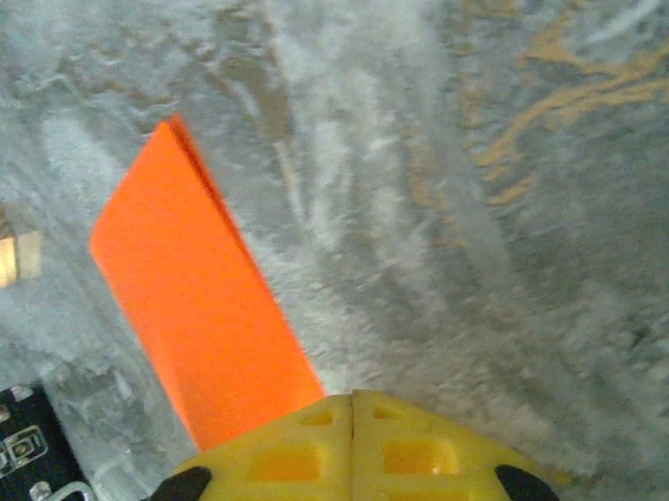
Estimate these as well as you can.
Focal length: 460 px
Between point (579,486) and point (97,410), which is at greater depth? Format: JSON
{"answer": "point (97,410)"}
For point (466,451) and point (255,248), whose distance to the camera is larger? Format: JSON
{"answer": "point (255,248)"}
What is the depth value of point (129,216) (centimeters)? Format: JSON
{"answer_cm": 16.1}
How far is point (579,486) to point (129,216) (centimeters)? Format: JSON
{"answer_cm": 14.9}
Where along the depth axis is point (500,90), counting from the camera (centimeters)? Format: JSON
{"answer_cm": 6.0}
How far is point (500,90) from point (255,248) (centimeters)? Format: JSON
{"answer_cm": 7.0}
